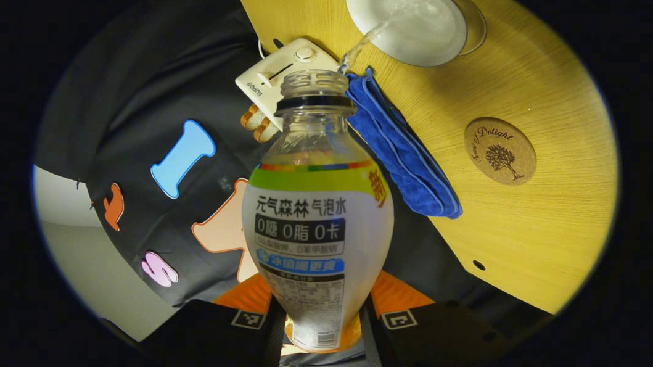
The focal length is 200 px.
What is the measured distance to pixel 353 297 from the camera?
7.6cm

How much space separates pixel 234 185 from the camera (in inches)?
23.78

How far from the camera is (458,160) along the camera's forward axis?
209mm

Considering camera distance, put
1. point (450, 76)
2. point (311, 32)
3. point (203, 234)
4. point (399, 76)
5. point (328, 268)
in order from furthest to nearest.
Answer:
point (203, 234)
point (311, 32)
point (399, 76)
point (450, 76)
point (328, 268)

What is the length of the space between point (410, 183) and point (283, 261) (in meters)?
0.33

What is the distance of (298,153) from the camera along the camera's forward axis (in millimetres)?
73

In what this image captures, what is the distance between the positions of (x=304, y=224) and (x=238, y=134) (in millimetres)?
628

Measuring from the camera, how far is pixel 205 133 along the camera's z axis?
56.6 cm

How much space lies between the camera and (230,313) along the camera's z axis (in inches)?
2.56

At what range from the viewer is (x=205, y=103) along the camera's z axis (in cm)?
53.7

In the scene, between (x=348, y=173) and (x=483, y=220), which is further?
(x=483, y=220)

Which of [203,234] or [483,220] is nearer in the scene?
[483,220]

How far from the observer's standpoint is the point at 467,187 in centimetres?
23.5

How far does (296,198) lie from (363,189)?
24 mm

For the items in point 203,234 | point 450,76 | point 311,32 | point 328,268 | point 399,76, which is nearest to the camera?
point 328,268

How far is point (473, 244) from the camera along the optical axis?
0.34 metres

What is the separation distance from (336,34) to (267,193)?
0.843 ft

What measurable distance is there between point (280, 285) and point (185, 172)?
0.70 metres

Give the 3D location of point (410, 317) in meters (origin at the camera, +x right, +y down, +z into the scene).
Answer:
(0.037, 0.069, 0.063)

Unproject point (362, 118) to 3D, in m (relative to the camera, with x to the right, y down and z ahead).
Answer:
(0.060, -0.121, 0.304)

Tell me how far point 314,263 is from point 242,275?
694 millimetres

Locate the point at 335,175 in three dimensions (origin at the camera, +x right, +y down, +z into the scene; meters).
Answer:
(0.003, -0.003, 0.067)

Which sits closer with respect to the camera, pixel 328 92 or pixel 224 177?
pixel 328 92
